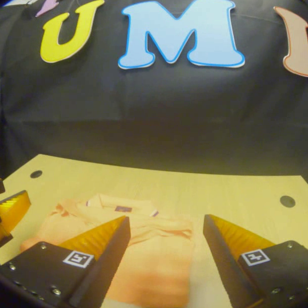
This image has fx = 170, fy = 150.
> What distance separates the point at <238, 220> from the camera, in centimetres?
29.5 centimetres.
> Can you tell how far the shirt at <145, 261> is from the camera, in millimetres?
225 millimetres.
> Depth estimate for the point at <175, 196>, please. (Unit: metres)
0.394 metres.
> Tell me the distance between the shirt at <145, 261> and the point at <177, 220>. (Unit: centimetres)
12.4 centimetres.
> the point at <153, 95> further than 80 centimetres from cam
No.
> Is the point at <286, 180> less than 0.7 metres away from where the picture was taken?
Yes.
